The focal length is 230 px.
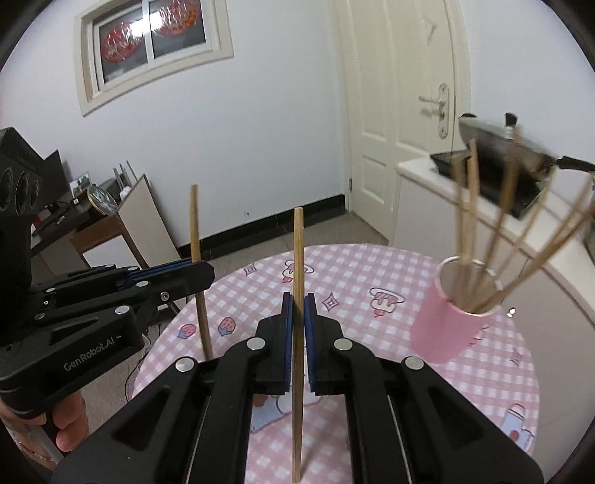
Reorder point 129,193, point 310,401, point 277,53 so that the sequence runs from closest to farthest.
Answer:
point 310,401
point 129,193
point 277,53

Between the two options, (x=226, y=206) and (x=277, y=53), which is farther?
(x=226, y=206)

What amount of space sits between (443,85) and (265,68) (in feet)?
3.367

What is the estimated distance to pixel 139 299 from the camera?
8.5cm

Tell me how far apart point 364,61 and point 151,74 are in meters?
1.257

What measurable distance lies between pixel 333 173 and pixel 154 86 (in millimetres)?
1419

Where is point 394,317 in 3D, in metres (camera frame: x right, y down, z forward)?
(0.132, 0.100, 0.281)

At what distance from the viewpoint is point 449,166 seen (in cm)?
42.2

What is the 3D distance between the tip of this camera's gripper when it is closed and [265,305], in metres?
0.212

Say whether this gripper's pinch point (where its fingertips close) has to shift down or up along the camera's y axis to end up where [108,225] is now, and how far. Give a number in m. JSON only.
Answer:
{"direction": "up", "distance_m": 0.106}

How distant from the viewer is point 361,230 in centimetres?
162.4

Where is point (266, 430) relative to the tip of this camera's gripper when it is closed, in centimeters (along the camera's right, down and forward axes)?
(-3.3, 16.5, 5.5)

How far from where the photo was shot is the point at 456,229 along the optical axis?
1.356 ft

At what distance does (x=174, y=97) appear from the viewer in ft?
3.370

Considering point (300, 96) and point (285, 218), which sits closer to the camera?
point (300, 96)

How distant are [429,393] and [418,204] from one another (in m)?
0.544

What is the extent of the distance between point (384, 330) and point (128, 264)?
1.030m

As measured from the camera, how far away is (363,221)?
1.707 m

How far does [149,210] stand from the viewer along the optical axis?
110.7cm

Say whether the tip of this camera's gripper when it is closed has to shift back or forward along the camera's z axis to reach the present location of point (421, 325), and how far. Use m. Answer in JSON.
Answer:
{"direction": "forward", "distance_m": 0.090}

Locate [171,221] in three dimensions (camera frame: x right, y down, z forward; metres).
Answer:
(-0.872, -0.149, 1.438)

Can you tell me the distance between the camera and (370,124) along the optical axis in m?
1.215

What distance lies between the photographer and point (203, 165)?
133.4 centimetres

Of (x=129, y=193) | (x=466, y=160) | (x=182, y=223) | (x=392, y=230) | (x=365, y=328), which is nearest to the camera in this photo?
(x=365, y=328)

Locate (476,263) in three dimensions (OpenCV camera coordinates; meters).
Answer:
(0.199, 0.022, 0.198)

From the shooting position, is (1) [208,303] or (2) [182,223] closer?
(1) [208,303]

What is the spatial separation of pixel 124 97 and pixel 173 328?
56.60 inches
